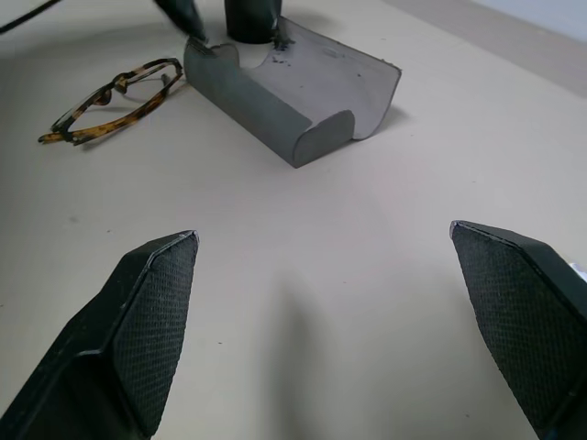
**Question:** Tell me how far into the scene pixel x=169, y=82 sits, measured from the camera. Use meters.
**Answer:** 0.30 meters.

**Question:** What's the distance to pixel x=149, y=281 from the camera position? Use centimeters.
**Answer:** 7 centimeters.

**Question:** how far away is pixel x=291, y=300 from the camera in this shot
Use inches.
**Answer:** 7 inches.

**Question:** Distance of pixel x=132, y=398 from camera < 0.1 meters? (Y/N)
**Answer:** Y.

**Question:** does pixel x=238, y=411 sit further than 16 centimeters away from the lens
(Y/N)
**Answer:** N.

